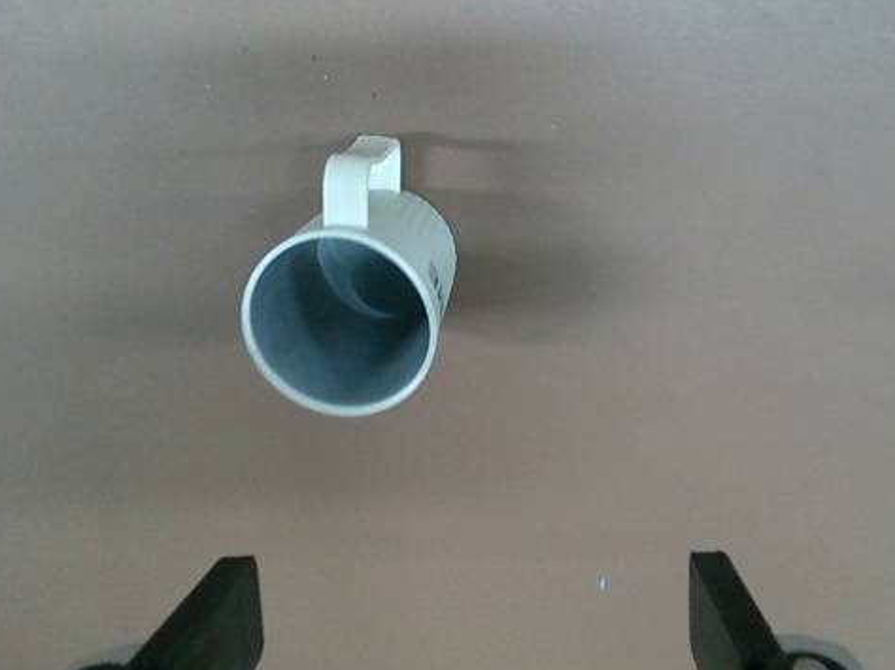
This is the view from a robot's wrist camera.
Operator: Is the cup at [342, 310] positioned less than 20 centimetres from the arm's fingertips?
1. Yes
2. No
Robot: 2. No
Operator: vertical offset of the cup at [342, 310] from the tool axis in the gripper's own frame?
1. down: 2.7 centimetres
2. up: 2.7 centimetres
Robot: 2. up: 2.7 centimetres
